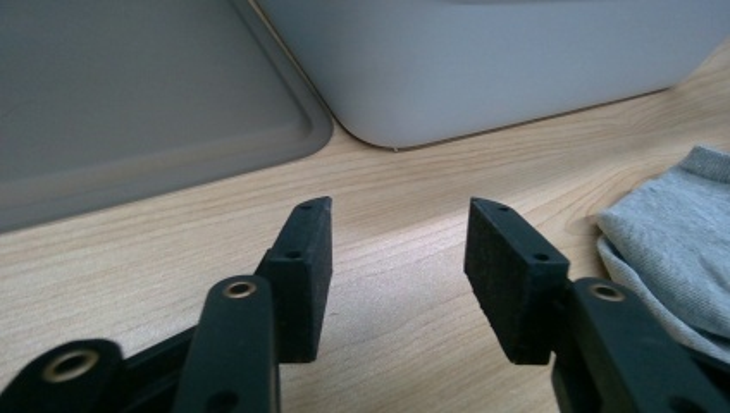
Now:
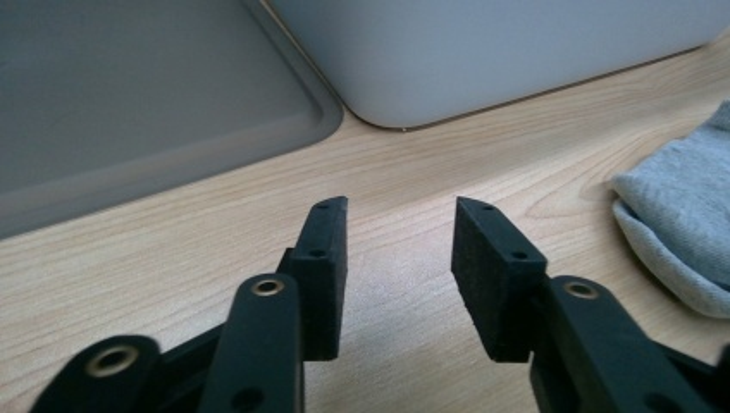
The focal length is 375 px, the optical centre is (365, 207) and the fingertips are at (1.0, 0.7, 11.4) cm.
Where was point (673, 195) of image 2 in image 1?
[655, 238]
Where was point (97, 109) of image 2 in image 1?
[59, 101]
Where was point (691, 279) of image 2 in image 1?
[673, 325]
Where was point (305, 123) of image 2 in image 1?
[293, 135]
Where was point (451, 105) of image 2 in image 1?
[443, 127]
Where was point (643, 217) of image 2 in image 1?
[626, 257]
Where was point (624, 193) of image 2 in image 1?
[608, 231]
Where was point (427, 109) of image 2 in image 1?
[419, 128]
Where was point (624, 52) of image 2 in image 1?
[605, 88]
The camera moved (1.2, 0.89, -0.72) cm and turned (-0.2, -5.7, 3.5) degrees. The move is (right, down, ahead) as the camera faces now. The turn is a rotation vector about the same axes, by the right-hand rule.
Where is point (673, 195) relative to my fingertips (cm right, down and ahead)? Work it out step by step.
Match in image 1: (655, 238)
Lens distortion: small
Corrected for the turn = (655, 238) rotated by (0.2, 5.7, -3.5) degrees = (721, 219)
Disparity in x = 721 - 673 = 48 px
Pixels from centre = 721 - 365 = 356 px
Depth = (focal length * move right - pixels from centre * move ahead) / disparity = (375 * 1.2 - 356 * (-0.72)) / 48 = (450 - (-256.32)) / 48 = 706.32 / 48 = 14.7 cm
Right of the camera = (x - centre x) * depth / focal length = (673 - 365) * 14.7 / 375 = 12.1 cm
Down from the camera = (y - centre y) * depth / focal length = (195 - 207) * 14.7 / 375 = -0.5 cm
From the fingertips = (right, down, depth) - fingertips = (12.1, -0.5, 14.7) - (1.0, 0.7, 11.4) = (11.1, -1.2, 3.3) cm
Would closing now pinch that exact spot? no
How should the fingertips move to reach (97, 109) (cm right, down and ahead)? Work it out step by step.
Match in image 1: (59, 101)
Lens distortion: small
Corrected for the turn = (59, 101) rotated by (0.2, 5.7, -3.5) degrees = (111, 124)
Disparity in y = 124 - 109 = 15 px
Pixels from centre = 124 - 207 = -83 px
Depth = (focal length * move down - pixels from centre * move ahead) / disparity = (375 * 0.89 - (-83) * (-0.72)) / 15 = (333.75 - 59.76) / 15 = 273.99 / 15 = 18.3 cm
Right of the camera = (x - centre x) * depth / focal length = (97 - 365) * 18.3 / 375 = -13.1 cm
Down from the camera = (y - centre y) * depth / focal length = (109 - 207) * 18.3 / 375 = -4.8 cm
From the fingertips = (right, down, depth) - fingertips = (-13.1, -4.8, 18.3) - (1.0, 0.7, 11.4) = (-14.1, -5.5, 6.9) cm
Would closing now pinch that exact spot? no
